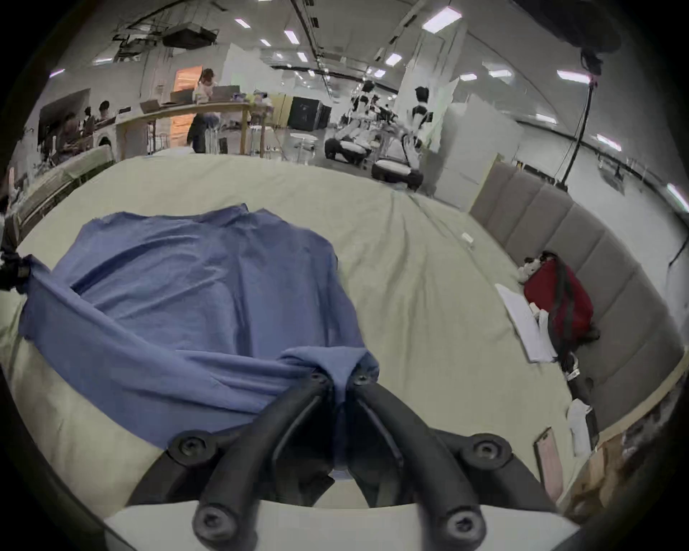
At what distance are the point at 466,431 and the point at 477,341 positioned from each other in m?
0.154

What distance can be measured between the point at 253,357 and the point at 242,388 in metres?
0.040

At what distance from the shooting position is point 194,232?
279 millimetres

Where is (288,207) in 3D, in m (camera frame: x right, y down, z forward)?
(-0.127, -0.155, 0.438)

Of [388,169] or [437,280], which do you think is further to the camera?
[388,169]

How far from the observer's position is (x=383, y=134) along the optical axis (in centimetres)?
288.3

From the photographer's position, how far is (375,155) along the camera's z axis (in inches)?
134.09

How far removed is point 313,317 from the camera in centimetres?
21.3

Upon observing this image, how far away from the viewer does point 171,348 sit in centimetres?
15.0

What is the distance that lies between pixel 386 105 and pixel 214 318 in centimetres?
276.5

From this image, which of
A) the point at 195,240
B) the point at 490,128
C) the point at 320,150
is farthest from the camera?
the point at 320,150

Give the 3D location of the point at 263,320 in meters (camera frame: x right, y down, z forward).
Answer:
(-0.085, 0.047, 0.201)

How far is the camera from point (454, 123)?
210.4cm

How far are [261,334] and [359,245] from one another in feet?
0.843

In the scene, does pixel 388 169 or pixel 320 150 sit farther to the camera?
pixel 320 150

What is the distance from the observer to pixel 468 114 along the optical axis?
70.25 inches

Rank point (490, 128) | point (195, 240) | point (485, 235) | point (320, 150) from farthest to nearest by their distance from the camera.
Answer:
point (320, 150) → point (490, 128) → point (485, 235) → point (195, 240)

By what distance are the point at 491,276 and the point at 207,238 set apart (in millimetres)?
641

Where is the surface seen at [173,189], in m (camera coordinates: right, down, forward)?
(-0.470, -0.237, 0.396)

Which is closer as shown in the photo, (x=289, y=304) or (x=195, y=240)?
(x=289, y=304)

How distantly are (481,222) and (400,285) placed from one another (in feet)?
2.520

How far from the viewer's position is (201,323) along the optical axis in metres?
0.183

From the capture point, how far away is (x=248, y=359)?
0.147 meters
